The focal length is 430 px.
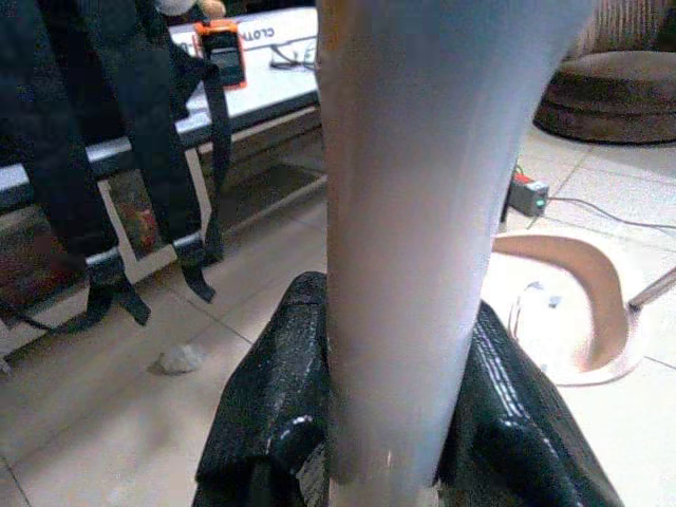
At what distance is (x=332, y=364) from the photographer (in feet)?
0.205

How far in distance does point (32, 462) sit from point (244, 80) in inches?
33.25

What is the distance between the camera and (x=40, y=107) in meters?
0.303

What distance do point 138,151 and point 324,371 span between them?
353 millimetres

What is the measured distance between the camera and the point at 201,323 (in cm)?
112.2

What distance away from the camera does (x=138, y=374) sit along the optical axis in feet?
3.292

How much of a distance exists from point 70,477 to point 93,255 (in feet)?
2.278

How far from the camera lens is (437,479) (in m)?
0.070

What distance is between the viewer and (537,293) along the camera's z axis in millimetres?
650

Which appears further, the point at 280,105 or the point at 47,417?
the point at 47,417

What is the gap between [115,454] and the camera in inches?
33.55

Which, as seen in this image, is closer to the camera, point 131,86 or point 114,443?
point 131,86

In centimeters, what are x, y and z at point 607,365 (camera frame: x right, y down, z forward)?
(32.8, 13.8, 53.0)

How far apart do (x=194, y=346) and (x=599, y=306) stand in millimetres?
859

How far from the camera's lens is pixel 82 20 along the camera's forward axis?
0.306m

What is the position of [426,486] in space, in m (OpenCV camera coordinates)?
(0.014, 0.037, 0.069)

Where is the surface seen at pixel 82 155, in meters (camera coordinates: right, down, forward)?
(-0.200, -0.076, 0.333)

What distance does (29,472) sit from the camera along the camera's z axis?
839 mm

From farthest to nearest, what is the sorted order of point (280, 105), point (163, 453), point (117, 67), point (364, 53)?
1. point (163, 453)
2. point (280, 105)
3. point (117, 67)
4. point (364, 53)

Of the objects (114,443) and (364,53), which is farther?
(114,443)

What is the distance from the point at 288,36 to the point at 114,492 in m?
0.952

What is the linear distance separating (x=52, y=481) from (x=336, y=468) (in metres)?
1.015

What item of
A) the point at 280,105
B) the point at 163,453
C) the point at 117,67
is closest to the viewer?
the point at 117,67
